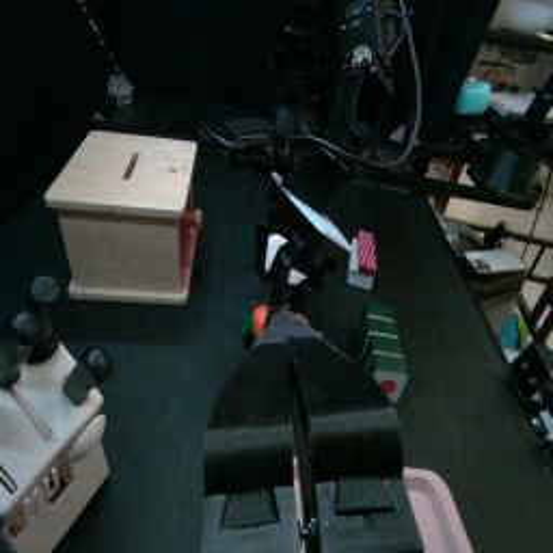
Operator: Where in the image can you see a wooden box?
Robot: 128,212
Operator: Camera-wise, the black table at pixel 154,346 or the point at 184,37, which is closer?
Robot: The black table at pixel 154,346.
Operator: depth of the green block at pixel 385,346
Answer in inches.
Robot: 15.5 in.
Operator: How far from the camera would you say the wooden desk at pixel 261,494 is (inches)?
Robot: I don't see a wooden desk.
